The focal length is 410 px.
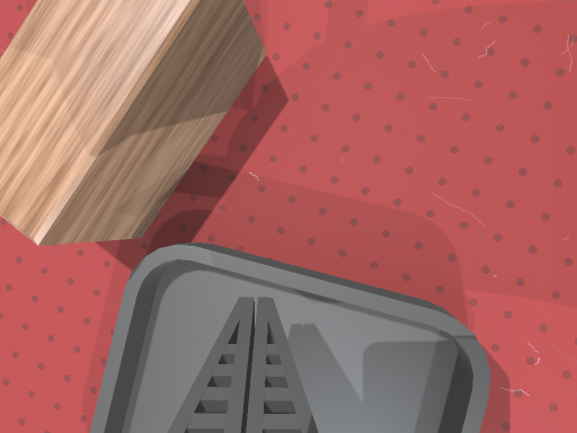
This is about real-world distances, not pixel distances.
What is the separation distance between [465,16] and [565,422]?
0.155 metres

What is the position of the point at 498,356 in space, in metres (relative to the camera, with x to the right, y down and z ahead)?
(0.078, 0.052, 0.152)

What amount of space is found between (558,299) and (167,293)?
14.9 cm

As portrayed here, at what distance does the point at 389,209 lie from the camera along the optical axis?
0.520 feet

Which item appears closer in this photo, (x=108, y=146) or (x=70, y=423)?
(x=108, y=146)

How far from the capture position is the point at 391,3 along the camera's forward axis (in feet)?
0.524

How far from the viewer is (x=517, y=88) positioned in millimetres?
153

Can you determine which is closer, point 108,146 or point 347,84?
point 108,146

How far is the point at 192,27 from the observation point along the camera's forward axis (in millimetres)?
111

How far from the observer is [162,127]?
0.427 feet

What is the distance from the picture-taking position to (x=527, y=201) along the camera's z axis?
0.499 ft

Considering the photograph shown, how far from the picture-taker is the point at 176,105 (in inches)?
5.07

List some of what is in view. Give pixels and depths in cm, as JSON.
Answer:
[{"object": "block", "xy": [113, 109], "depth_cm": 10.8}]

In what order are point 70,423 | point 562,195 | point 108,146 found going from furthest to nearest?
point 70,423 → point 562,195 → point 108,146

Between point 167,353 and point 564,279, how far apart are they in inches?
6.08

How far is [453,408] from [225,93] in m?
0.143

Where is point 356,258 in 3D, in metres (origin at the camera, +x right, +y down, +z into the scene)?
(0.027, 0.016, 0.160)

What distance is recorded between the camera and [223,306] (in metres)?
0.163
